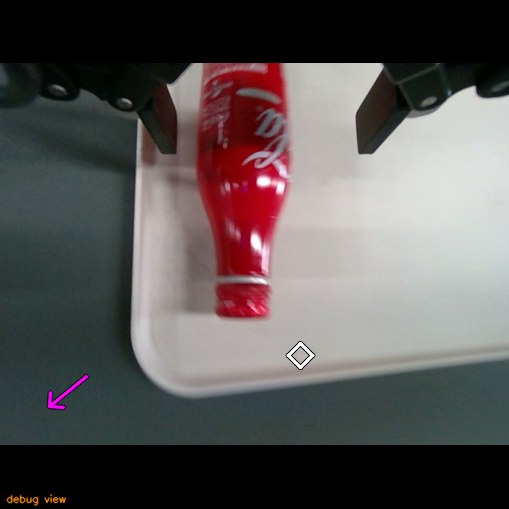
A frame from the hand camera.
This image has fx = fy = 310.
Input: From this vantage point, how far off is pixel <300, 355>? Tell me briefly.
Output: 7.8 inches or so.
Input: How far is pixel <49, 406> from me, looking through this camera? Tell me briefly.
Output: Somewhere near 6.1 inches.
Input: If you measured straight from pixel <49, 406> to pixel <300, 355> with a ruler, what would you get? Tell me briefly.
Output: About 5.6 inches apart.
